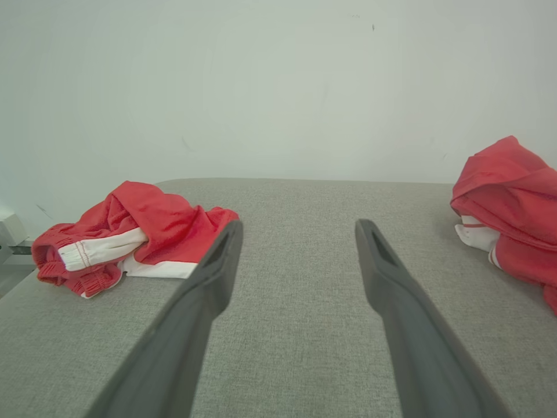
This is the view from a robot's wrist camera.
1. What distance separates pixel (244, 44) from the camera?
around 22.5 in
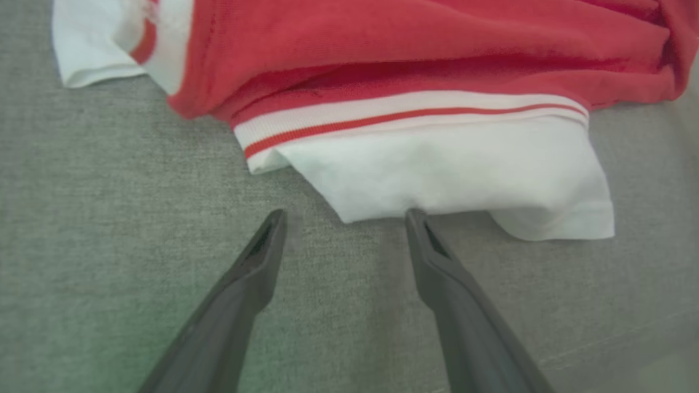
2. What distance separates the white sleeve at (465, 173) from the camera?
around 4.4 in
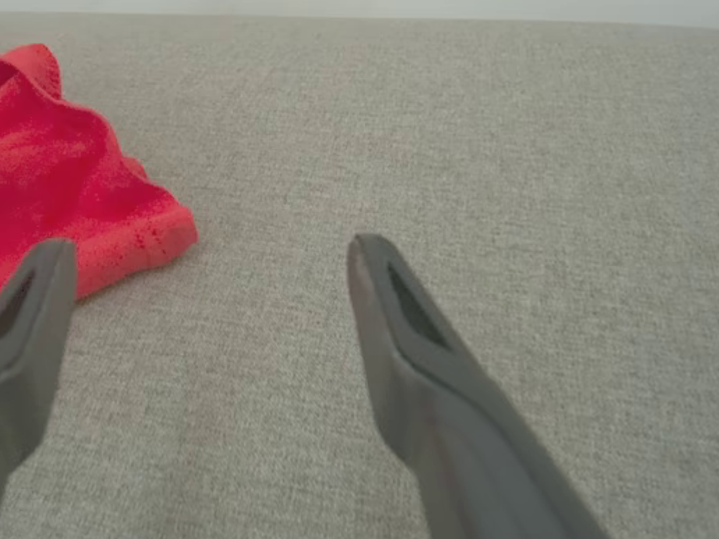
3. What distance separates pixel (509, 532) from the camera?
around 2.8 in
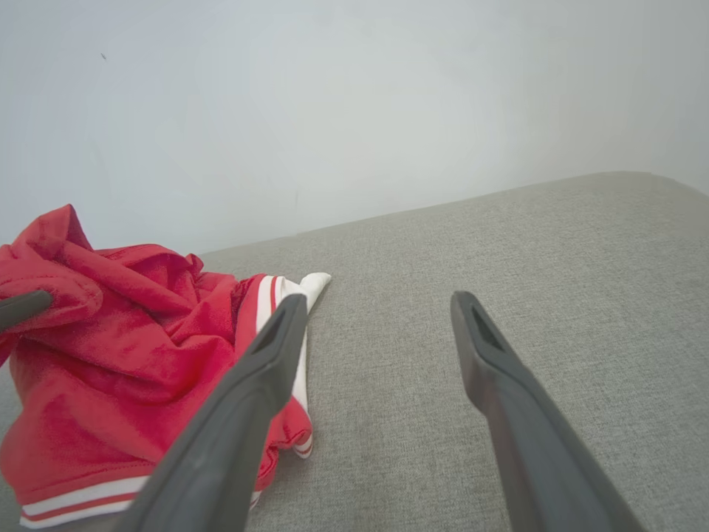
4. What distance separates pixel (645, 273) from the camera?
around 9.2 in
